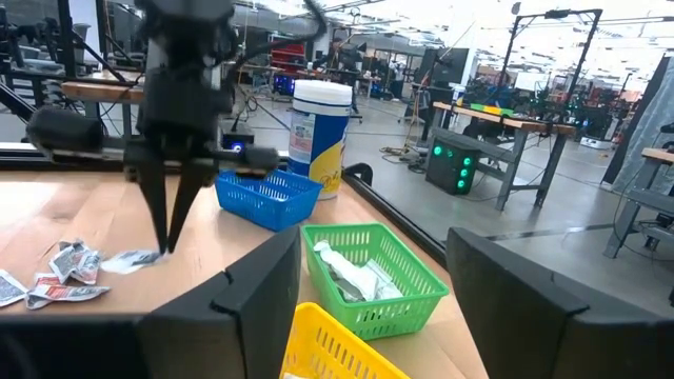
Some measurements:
Report the depth difference of the point at (493,34) with respect to the point at (344,190). Report lengths in m. -> 3.07 m.
How far back from the lens is the point at (308,57) in m? -> 4.03 m.
camera to the point at (521,46) distance pls
Report lengths in m. -> 3.61 m.
How much farther from the viewer is the point at (294,66) than the point at (468,175) in m? -> 0.98 m.
Depth estimate for the point at (299,63), please. Report lengths in m. -> 4.03 m.
